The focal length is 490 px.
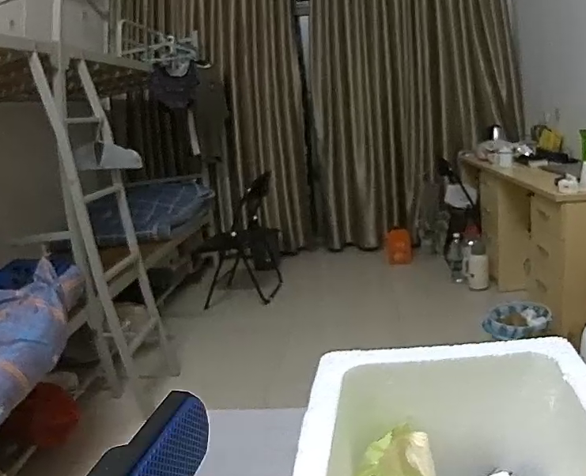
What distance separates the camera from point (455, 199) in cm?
311.0

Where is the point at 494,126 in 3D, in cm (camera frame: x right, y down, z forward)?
(150.4, -86.4, 341.0)

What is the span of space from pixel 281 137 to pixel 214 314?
5.182ft

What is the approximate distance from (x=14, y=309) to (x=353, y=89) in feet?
9.765

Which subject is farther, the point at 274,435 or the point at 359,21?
the point at 359,21

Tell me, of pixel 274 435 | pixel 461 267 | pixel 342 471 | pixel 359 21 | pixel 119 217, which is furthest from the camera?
pixel 359 21

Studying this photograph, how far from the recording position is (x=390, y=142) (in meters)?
3.709

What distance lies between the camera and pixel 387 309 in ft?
8.730

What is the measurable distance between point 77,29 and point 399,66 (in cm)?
260.7

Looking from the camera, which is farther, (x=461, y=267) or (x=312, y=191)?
(x=312, y=191)

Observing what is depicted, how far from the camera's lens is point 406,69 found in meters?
3.552

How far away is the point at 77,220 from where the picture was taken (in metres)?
1.880

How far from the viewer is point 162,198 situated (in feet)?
11.490

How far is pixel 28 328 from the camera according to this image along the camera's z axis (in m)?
1.294

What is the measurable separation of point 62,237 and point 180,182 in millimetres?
1887

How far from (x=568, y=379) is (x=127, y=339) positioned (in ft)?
6.407

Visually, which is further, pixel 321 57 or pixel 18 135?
pixel 321 57

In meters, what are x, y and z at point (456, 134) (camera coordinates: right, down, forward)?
(1.267, -0.833, 3.626)

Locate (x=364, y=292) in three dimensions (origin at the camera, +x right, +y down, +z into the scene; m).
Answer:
(0.438, 0.336, 2.986)

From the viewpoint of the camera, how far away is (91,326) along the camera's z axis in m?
1.944

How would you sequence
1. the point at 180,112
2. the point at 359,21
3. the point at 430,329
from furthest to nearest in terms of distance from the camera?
1. the point at 180,112
2. the point at 359,21
3. the point at 430,329

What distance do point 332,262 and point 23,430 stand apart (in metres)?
2.569

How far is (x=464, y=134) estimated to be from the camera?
11.856 ft
